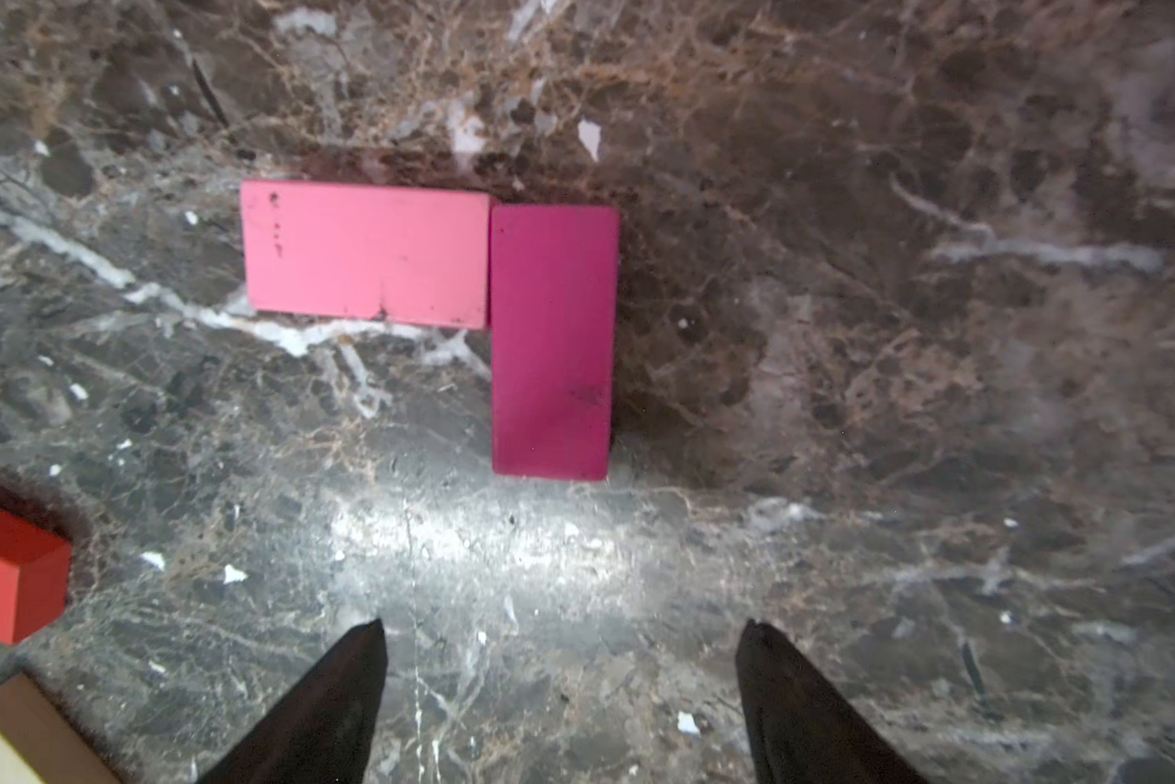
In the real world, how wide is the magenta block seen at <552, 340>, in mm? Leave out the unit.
29

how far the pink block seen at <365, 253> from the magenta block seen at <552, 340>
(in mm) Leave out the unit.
48

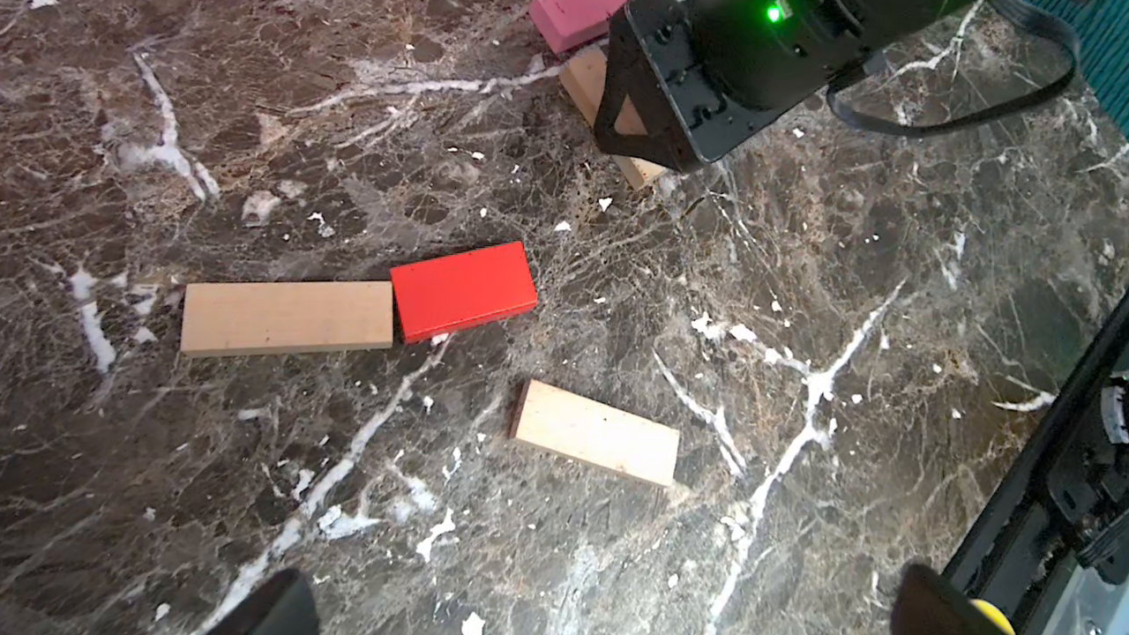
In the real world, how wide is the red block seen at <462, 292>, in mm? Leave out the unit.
32

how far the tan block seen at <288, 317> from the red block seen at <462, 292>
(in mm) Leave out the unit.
69

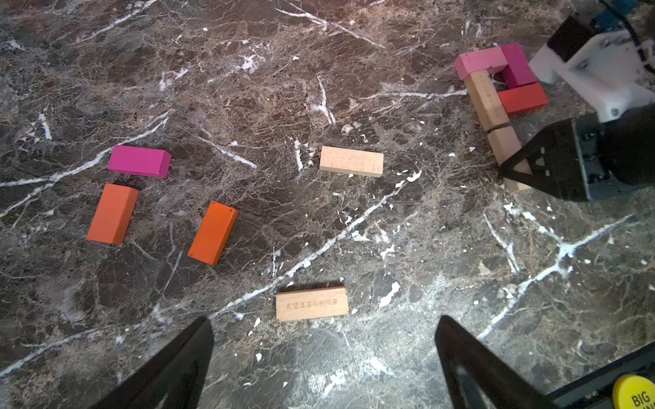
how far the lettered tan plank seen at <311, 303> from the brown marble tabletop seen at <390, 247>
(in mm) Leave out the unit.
106

